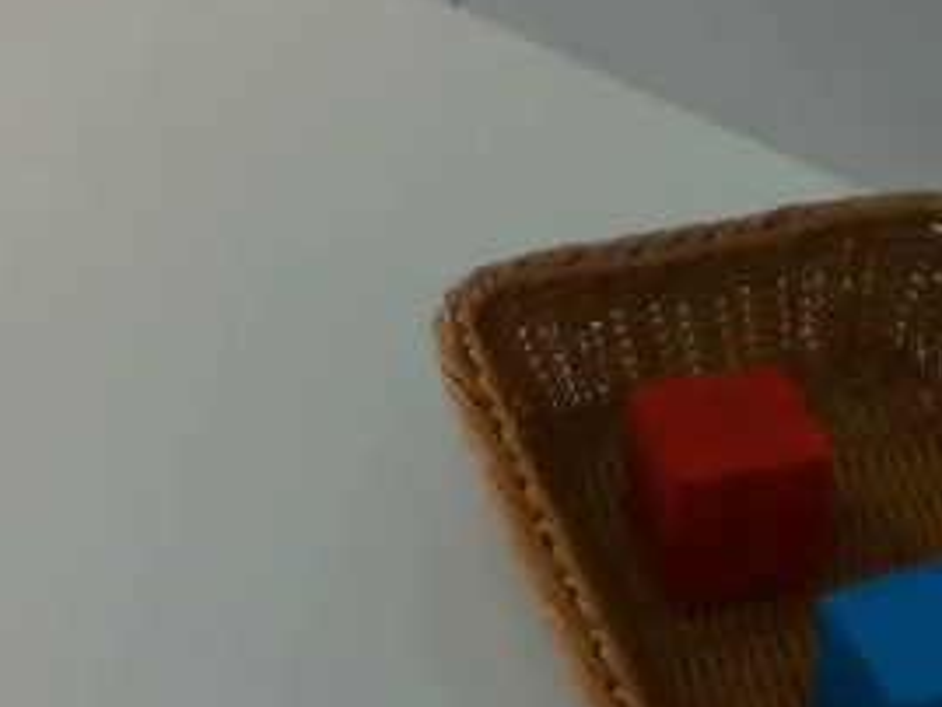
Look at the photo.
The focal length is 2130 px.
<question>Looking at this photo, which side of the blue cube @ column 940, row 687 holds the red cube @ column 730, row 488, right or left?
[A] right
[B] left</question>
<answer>[B] left</answer>
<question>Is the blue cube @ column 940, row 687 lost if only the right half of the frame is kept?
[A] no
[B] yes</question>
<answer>[A] no</answer>
